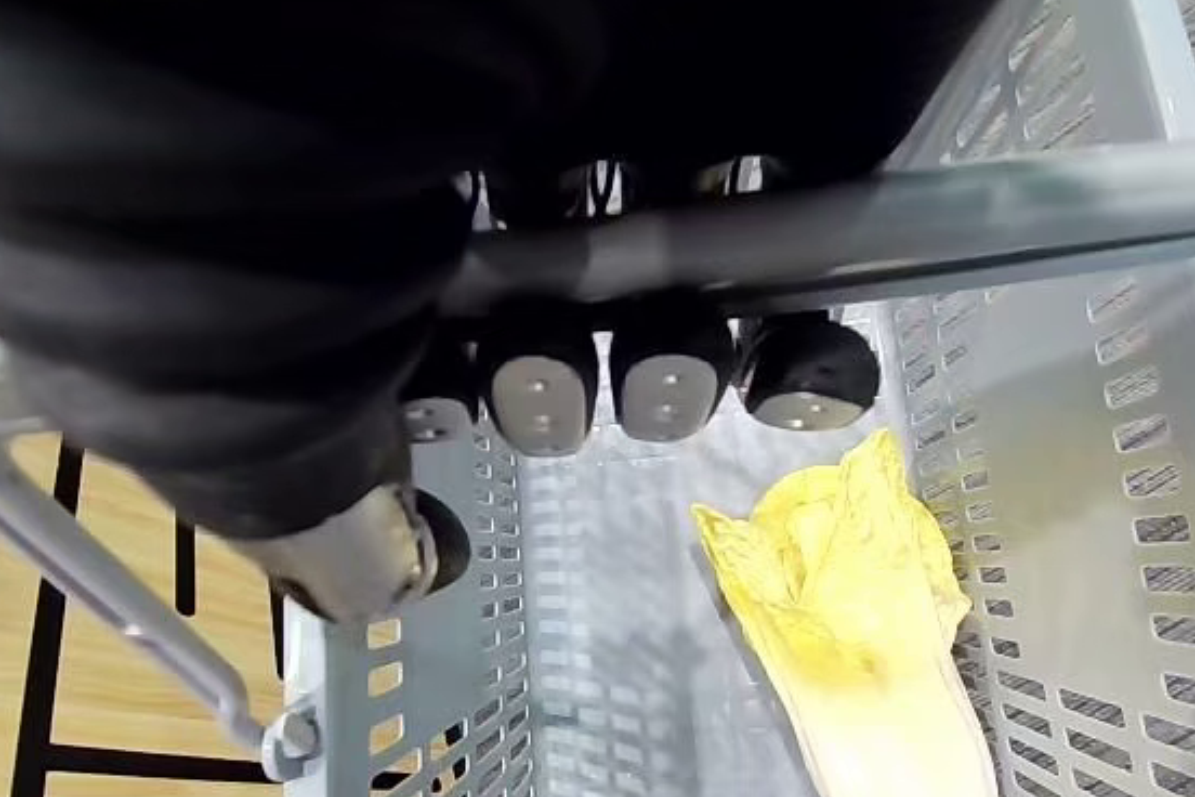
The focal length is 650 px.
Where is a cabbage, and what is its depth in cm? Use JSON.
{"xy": [871, 648], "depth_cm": 26.4}
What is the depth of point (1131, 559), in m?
0.185
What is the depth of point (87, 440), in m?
0.061
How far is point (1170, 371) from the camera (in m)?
0.161
